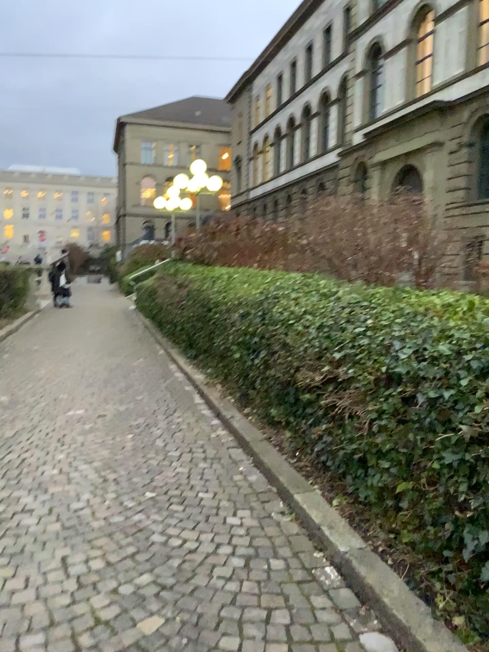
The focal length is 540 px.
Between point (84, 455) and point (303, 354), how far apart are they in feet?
6.03

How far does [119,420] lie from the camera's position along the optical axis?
4.83 metres

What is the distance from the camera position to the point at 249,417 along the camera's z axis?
4.77 m

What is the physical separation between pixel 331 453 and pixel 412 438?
879 millimetres

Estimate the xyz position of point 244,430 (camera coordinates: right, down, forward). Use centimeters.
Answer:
(1, 94, 455)

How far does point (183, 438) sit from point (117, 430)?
23.6 inches

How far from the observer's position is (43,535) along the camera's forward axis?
2904 millimetres

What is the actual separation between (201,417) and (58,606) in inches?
106

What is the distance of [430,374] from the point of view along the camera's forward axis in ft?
8.68

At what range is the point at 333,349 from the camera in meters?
3.66

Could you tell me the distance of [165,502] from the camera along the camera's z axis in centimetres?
331

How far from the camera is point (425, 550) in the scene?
2393 mm

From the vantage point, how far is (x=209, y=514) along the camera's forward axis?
10.3 feet

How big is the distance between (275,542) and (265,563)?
7.8 inches

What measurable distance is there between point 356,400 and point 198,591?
1464 mm

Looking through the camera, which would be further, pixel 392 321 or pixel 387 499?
pixel 392 321

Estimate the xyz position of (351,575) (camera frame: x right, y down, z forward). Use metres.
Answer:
(0.50, 1.18, 2.47)

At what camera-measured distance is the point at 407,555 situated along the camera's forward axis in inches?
97.0

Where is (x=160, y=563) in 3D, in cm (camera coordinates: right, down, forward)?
(-41, 119, 263)
